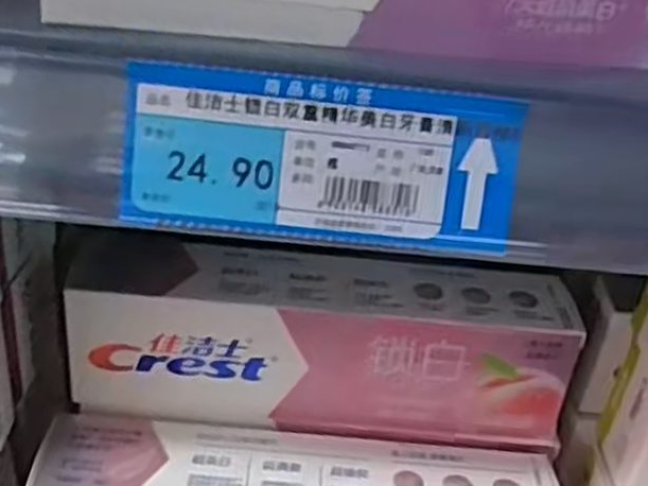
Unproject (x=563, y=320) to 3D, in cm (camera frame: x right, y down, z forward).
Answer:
(9.4, 3.1, 32.4)

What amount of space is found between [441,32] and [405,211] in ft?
0.17

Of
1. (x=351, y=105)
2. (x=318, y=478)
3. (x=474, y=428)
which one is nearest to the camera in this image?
(x=351, y=105)

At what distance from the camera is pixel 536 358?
32.5cm

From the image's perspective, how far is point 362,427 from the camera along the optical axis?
0.34 metres

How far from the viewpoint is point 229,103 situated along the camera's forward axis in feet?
0.67

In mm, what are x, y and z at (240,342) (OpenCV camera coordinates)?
(-33, 39, 320)

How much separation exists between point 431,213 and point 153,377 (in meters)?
0.16

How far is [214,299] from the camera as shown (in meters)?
0.32

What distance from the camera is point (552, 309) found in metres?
0.33

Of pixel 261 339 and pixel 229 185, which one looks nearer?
pixel 229 185

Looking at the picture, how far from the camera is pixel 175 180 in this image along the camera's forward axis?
0.687ft

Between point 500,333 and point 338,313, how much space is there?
0.06m

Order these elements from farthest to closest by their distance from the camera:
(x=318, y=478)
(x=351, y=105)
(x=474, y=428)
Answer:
(x=474, y=428), (x=318, y=478), (x=351, y=105)

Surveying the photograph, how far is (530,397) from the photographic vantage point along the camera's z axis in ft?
1.10

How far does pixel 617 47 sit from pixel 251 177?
0.359 ft

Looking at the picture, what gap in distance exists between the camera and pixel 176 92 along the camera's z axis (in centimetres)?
20.4

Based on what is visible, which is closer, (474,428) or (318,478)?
(318,478)

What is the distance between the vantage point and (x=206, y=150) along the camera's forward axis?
0.21m

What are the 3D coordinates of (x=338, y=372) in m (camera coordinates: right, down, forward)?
(0.006, 0.052, 0.328)

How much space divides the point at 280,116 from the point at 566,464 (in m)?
0.24

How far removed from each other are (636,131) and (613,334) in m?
0.14

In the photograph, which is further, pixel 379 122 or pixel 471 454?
pixel 471 454
